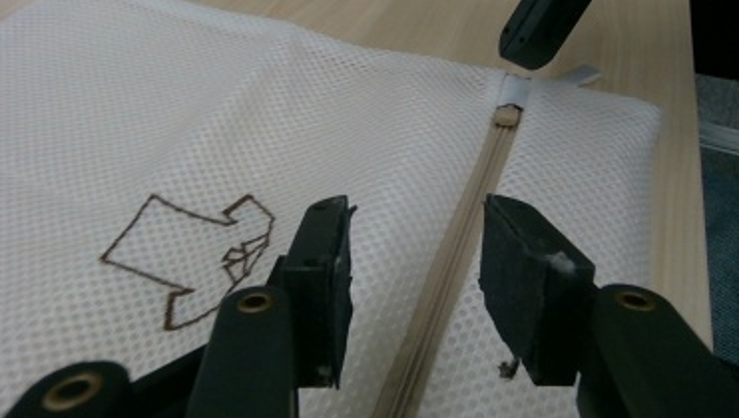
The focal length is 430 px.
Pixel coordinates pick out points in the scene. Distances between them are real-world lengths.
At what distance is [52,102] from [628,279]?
293 millimetres

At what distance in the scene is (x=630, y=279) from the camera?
16.2cm

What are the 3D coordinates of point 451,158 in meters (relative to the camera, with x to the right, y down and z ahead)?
(0.039, -0.024, 0.203)

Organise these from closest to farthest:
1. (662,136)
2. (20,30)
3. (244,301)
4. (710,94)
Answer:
(244,301)
(662,136)
(20,30)
(710,94)

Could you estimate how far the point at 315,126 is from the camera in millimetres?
223

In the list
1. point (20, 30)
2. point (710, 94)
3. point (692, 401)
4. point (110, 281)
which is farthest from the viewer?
point (710, 94)

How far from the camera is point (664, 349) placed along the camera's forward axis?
0.183 feet

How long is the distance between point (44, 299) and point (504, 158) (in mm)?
200

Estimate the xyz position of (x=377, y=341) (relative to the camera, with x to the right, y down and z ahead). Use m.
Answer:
(0.003, 0.047, 0.156)

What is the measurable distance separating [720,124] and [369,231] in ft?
4.150

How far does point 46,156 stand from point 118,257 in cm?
7.9

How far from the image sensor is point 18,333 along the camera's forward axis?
16.0 centimetres

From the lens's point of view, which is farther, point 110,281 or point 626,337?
point 110,281

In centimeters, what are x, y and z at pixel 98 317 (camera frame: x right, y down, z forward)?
(-10.0, 4.0, 16.3)

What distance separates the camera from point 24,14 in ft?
0.944

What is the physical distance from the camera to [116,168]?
8.16 inches

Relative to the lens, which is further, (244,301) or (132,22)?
(132,22)

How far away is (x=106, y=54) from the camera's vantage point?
0.262m

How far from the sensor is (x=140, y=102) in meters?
0.236

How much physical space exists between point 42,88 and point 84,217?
10.6cm

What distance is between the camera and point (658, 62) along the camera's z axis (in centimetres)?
25.4

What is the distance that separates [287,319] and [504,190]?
0.138 m

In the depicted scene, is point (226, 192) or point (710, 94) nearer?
point (226, 192)
